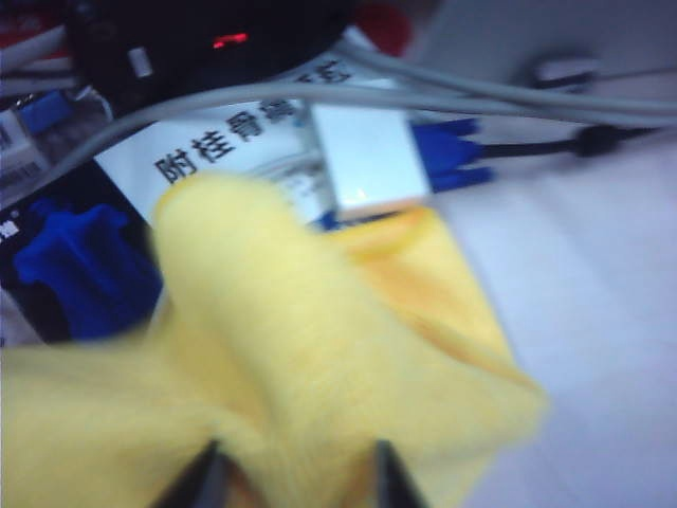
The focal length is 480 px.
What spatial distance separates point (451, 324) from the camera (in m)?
0.194

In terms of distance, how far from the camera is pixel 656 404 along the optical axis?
22.9 centimetres

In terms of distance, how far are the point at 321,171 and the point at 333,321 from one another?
0.091 meters

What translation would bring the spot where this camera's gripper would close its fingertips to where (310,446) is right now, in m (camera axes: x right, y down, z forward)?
(0.000, 0.008, 0.021)

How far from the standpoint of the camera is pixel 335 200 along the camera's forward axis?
19.6 cm

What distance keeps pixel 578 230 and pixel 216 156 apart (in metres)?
0.184

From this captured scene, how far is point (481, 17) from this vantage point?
207 mm

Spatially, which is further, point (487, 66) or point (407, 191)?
point (487, 66)

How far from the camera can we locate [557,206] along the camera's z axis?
0.830 feet

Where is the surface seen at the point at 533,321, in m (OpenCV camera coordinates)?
(0.089, 0.032, 0.231)

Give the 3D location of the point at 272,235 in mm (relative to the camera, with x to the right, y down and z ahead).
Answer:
(-21, -6, 137)

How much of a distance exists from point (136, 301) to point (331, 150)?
96 mm

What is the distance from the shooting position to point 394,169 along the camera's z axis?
20.2cm

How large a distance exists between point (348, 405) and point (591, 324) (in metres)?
0.166

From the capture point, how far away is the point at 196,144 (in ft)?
0.665

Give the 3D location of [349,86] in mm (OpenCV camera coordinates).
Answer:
(1, -72, 205)

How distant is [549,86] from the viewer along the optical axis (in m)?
0.254

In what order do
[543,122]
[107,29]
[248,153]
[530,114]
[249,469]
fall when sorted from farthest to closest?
[543,122] → [530,114] → [248,153] → [107,29] → [249,469]

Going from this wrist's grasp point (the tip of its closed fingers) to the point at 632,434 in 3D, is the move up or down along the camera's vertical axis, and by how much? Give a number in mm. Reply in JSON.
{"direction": "down", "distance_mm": 45}

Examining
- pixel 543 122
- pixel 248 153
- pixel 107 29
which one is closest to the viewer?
pixel 107 29

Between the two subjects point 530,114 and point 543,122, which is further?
point 543,122

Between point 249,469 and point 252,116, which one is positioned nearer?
point 249,469

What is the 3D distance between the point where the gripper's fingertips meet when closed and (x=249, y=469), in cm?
2.9

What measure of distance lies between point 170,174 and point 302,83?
2.59 inches

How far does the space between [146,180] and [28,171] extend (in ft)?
0.146

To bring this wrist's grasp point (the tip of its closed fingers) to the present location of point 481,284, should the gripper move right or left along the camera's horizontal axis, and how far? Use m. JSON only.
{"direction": "right", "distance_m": 0.074}

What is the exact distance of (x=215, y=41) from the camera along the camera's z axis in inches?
7.37
